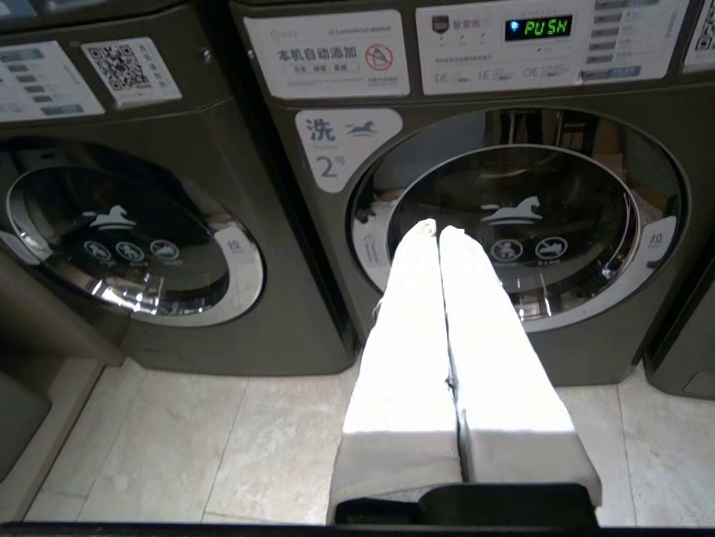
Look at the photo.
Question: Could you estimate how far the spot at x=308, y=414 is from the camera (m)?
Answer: Roughly 1.300m.

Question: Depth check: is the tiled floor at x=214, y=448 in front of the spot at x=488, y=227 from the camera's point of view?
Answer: Nope.

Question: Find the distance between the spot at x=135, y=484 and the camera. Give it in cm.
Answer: Roughly 129.2cm.

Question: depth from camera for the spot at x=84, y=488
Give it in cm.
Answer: Roughly 132.1cm.

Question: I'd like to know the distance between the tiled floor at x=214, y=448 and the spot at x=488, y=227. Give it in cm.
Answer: Roughly 94.8cm.

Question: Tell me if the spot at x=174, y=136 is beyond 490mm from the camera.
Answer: Yep.

